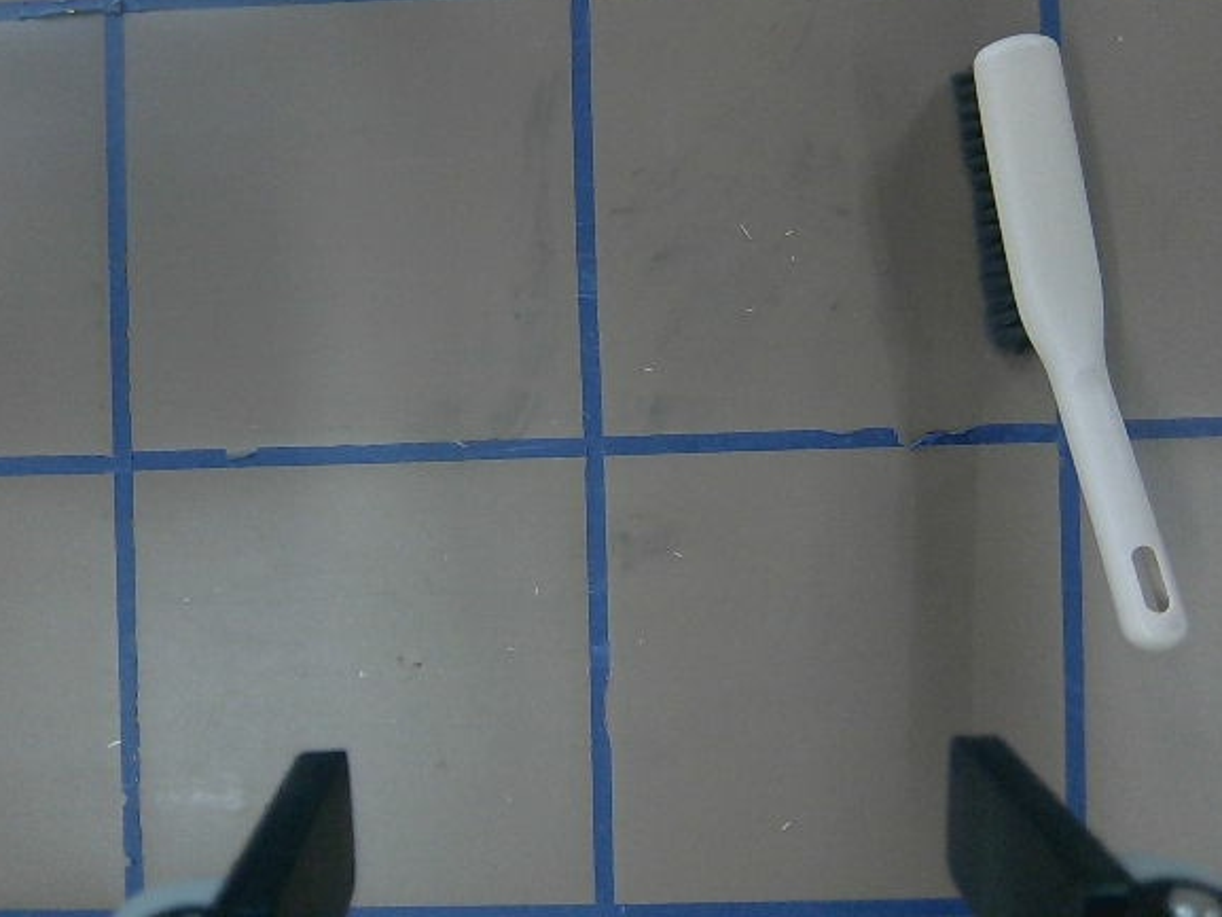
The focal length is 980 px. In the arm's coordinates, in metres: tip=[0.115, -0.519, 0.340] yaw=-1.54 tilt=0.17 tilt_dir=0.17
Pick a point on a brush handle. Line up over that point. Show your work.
Brush handle: at (1138, 566)
Going straight down, the gripper lands at: (618, 570)
Offset right in the image ≈ 0.215 m
Offset up in the image ≈ 0.003 m
Image right, in the arm's axes = (cos(yaw), sin(yaw)) = (cos(-1.54), sin(-1.54)) = (0.031, -1.000)
Image up, in the arm's axes = (-sin(yaw), cos(yaw)) = (1.000, 0.031)
Move = offset right * image right + offset up * image up = 0.215 * (0.031, -1.000) + 0.003 * (1.000, 0.031) = (0.010, -0.215) m
Target = tip + move = (0.115, -0.519) + (0.010, -0.215) = (0.125, -0.734) m
Distance to move = sqrt(0.010^2 + (-0.215)^2) = 0.215 m
Lined up already (within 0.02 m)? 0.215 >= 0.02, so no
